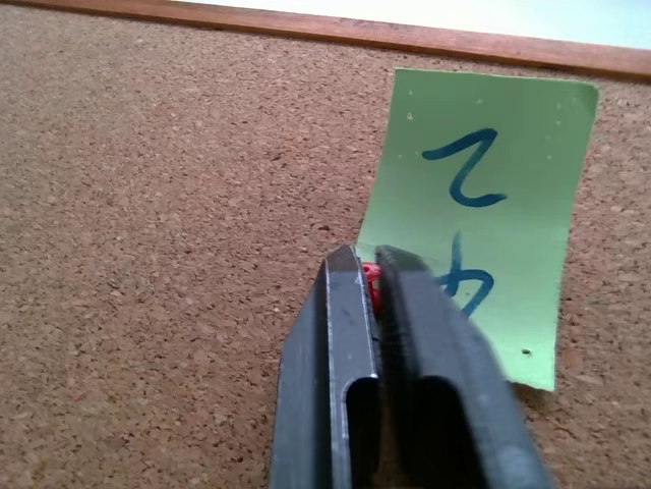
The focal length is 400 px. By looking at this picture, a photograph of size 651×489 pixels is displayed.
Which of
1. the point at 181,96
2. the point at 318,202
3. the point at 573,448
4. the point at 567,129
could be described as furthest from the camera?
the point at 181,96

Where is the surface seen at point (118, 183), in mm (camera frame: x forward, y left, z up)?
(133, 68, 20)

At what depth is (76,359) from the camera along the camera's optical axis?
98 millimetres

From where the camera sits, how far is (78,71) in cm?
17.9

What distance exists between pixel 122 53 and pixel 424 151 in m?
0.157

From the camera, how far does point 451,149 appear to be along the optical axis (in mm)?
107

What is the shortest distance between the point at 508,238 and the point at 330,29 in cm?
12.9

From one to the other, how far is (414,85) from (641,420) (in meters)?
0.092

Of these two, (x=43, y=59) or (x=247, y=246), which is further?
(x=43, y=59)

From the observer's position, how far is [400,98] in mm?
109

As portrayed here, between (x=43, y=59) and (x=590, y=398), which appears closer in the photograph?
(x=590, y=398)

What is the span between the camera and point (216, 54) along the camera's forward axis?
6.98 inches

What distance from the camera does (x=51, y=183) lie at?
0.136 m

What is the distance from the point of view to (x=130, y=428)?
0.087 metres

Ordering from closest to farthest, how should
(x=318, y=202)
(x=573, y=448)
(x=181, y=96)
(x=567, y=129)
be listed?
(x=573, y=448), (x=567, y=129), (x=318, y=202), (x=181, y=96)

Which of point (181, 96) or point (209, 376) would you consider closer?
point (209, 376)

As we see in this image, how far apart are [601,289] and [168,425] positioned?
106mm

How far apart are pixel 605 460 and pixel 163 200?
129 mm

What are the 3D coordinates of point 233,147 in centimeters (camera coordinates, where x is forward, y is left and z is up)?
(13.9, 3.0, 3.3)

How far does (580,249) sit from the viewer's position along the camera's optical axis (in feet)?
0.341

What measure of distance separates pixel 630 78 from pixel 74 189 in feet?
0.654

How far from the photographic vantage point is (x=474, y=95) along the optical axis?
0.103 m

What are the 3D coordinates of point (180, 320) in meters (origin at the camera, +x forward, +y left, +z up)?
(0.102, 0.036, -0.020)
